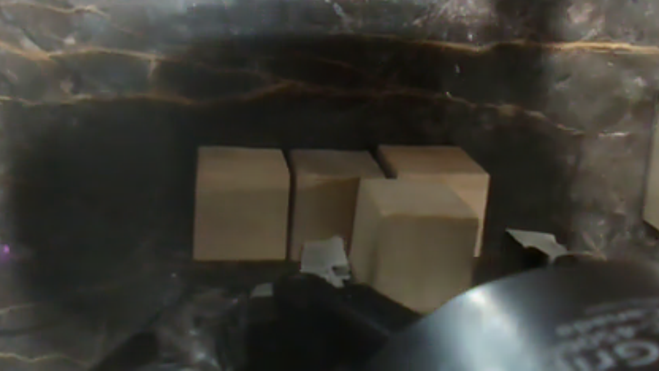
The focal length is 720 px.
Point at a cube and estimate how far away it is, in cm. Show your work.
Position in the image: (244, 181)
Endpoints: (240, 259), (244, 150)
Size in the image = √((244 - 240)² + (259 - 150)²) = 109 px
Real size ≈ 3.7 cm
Depth = focal length × real size / size in the image = 720 × 3.7 / 109 = 24.4 cm
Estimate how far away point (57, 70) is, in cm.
24.1
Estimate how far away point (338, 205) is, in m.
0.231
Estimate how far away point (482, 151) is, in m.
0.264
